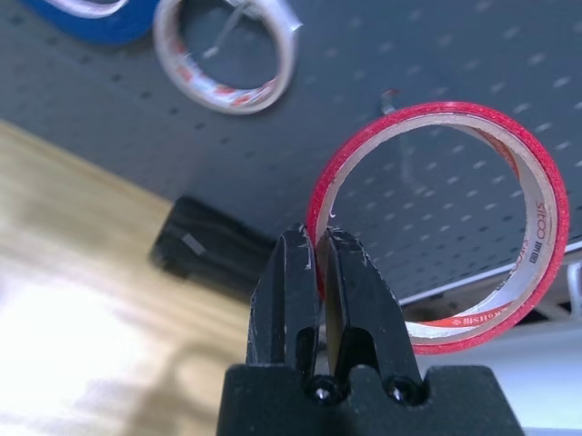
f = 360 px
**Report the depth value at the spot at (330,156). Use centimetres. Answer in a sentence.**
The spot at (330,156) lies at roughly 30.2 centimetres from the camera.

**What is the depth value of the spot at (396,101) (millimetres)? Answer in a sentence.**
Along the camera's viewing axis, the spot at (396,101) is 248 millimetres out.

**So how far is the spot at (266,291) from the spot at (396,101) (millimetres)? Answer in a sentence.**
The estimated distance from the spot at (396,101) to the spot at (266,291) is 202 millimetres.

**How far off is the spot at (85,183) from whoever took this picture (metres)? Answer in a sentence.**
The depth of the spot at (85,183) is 0.382 metres.

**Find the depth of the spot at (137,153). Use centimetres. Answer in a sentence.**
The z-distance from the camera to the spot at (137,153) is 35.3 centimetres.

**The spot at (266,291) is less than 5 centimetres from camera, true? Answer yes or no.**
No.

